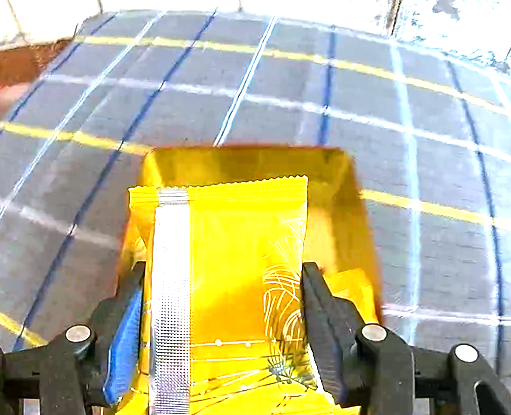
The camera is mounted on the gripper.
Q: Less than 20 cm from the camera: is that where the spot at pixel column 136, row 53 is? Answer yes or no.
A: no
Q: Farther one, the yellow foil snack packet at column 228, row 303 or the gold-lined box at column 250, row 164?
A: the gold-lined box
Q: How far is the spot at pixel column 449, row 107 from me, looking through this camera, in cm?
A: 38.4 cm
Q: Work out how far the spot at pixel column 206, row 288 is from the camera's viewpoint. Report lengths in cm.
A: 10.2 cm
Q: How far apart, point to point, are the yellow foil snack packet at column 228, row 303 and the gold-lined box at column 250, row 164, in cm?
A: 19.6 cm
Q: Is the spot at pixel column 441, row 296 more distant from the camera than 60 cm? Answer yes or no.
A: no
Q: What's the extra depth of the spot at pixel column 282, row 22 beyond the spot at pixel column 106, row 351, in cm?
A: 41.4 cm
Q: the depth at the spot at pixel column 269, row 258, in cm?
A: 10.9 cm
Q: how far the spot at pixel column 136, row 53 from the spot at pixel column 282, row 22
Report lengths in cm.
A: 24.2 cm
